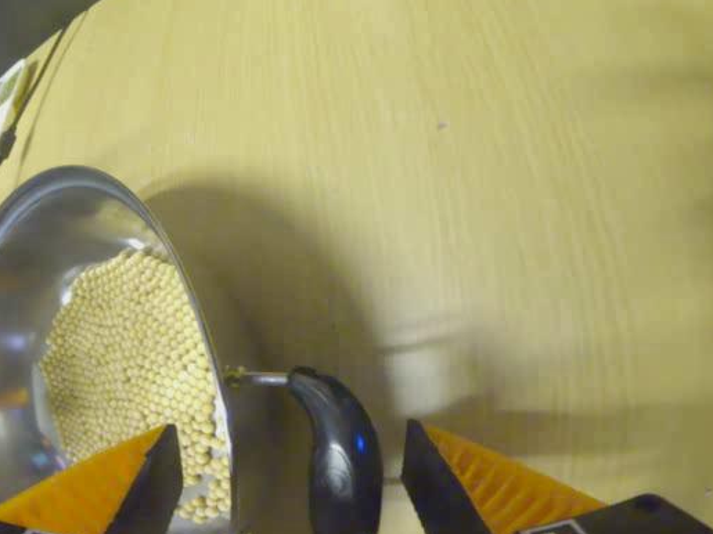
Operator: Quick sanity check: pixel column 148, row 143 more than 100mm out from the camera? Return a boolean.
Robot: True
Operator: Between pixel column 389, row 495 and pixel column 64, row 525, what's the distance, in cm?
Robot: Approximately 13.1cm
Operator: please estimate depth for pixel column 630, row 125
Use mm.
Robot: Approximately 153mm
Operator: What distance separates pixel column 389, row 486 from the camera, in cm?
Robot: Approximately 16.5cm
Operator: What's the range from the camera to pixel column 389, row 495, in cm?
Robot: Approximately 16.4cm
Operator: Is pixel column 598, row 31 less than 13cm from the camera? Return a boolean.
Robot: False
